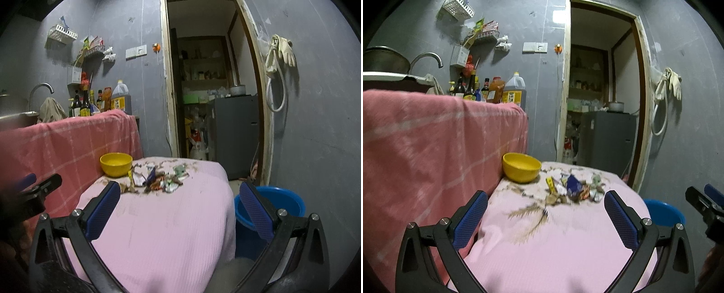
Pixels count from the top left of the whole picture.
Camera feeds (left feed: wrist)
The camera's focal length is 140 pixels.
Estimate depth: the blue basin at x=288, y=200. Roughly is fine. 37cm.
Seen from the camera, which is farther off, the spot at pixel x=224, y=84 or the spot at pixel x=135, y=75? The spot at pixel x=224, y=84.
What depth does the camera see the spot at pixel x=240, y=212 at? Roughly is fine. 45cm.
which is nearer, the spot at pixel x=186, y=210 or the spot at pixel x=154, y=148 The spot at pixel x=186, y=210.
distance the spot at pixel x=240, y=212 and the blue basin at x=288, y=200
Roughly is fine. 20cm.
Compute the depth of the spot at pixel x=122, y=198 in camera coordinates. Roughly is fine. 34cm.
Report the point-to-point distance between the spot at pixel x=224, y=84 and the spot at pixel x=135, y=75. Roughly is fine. 163cm.
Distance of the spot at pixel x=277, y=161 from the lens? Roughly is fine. 87cm.
